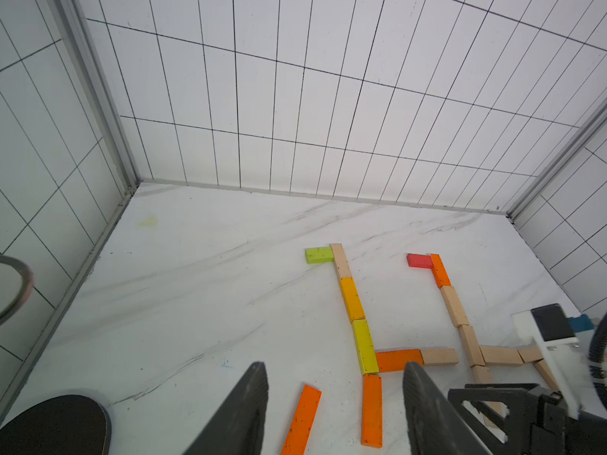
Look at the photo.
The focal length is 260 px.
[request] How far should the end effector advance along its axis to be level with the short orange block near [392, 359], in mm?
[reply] about 246 millimetres
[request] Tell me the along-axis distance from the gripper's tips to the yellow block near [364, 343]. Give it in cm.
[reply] about 26.2 centimetres
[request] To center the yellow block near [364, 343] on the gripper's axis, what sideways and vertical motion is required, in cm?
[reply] 6.2 centimetres to the right, then 29.4 centimetres down
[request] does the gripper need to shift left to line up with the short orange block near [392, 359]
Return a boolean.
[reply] false
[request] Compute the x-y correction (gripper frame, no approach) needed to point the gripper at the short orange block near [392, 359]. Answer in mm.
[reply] 110 millimetres to the right, then 311 millimetres down
